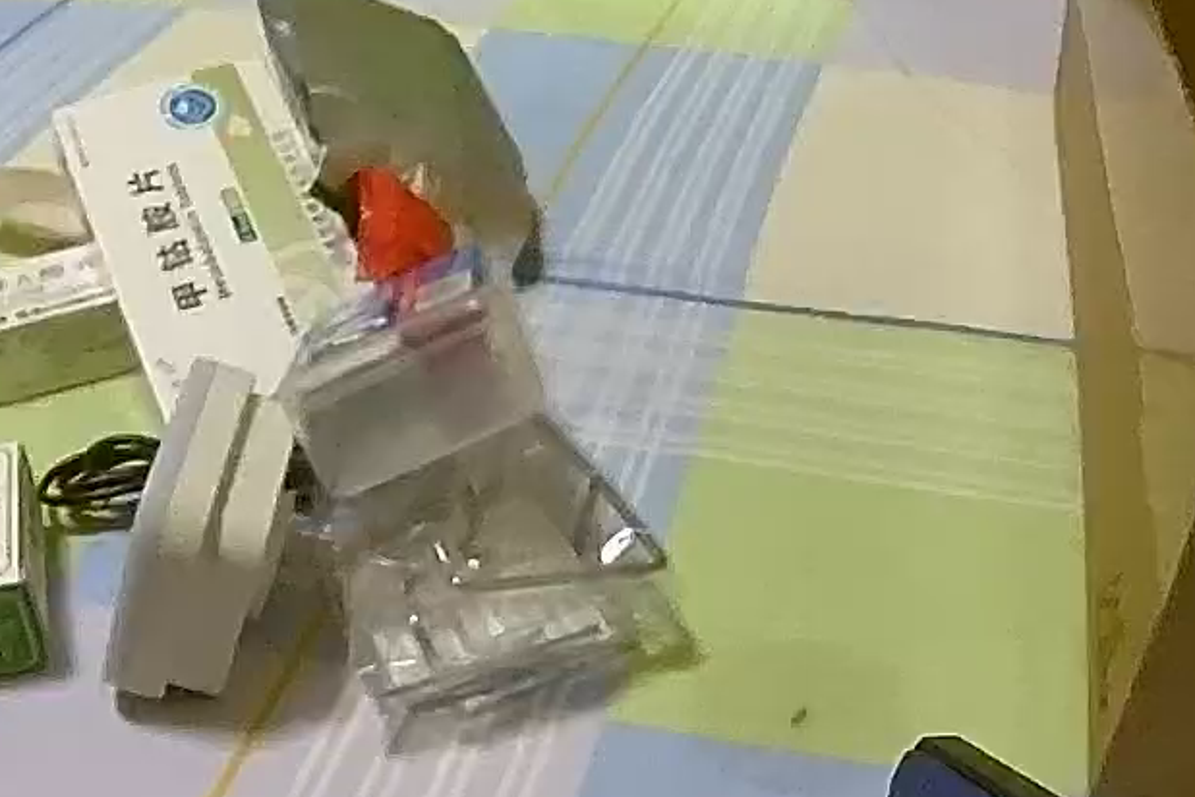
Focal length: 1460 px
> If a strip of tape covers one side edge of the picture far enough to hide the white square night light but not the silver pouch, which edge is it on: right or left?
left
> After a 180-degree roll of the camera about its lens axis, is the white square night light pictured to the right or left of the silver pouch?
right
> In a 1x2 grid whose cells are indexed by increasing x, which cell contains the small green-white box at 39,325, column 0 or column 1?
column 0
